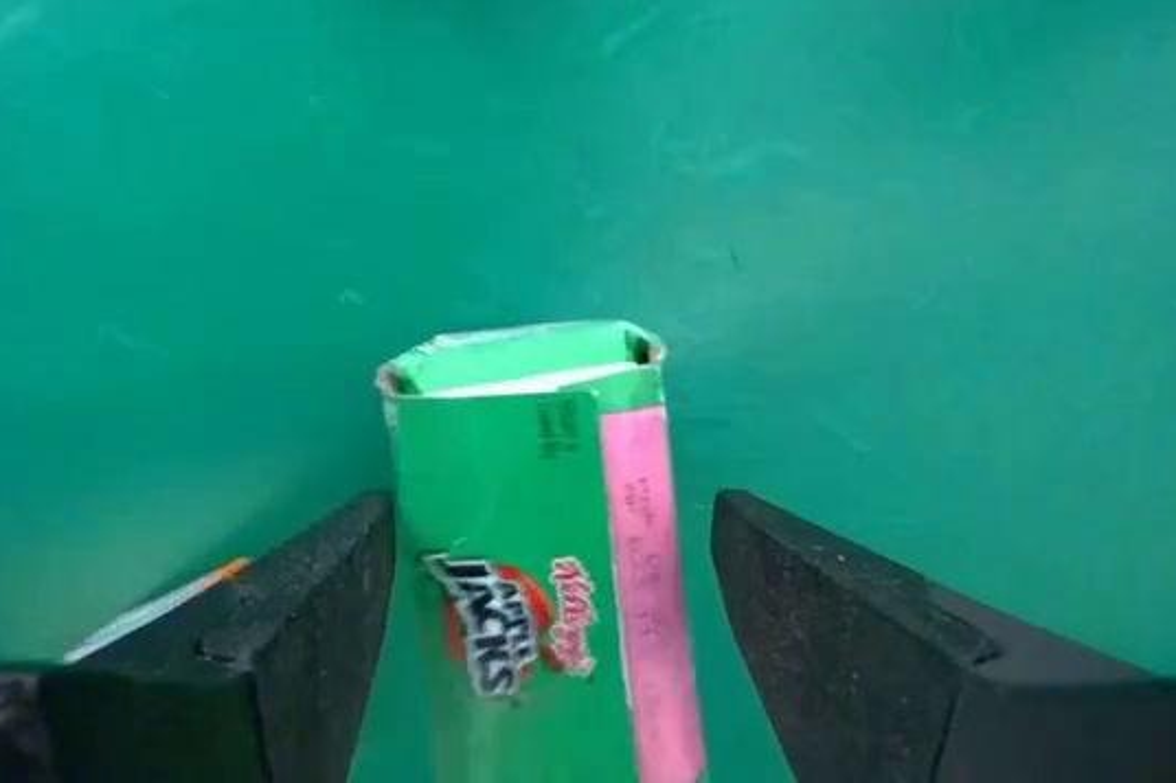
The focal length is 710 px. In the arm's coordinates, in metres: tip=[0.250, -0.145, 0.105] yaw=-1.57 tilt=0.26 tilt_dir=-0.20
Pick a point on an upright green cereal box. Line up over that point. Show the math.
Upright green cereal box: pixel (529, 531)
Where the gripper would land: (557, 518)
Error right in the picture: about -0.005 m
Error up in the picture: about 0.000 m
Picture right, in the arm's axes = (cos(yaw), sin(yaw)) = (cos(-1.57), sin(-1.57)) = (0.001, -1.000)
Picture up, in the arm's axes = (-sin(yaw), cos(yaw)) = (1.000, 0.001)
Move = error right * picture right + error up * picture up = -0.005 * (0.001, -1.000) + 0.000 * (1.000, 0.001) = (0.000, 0.005) m
New position = tip + move = (0.250, -0.145) + (0.000, 0.005) = (0.250, -0.140) m
Length of the move = sqrt(0.000^2 + 0.005^2) = 0.005 m
Lined up before moving (within 0.02 m)? 0.005 < 0.02, so yes
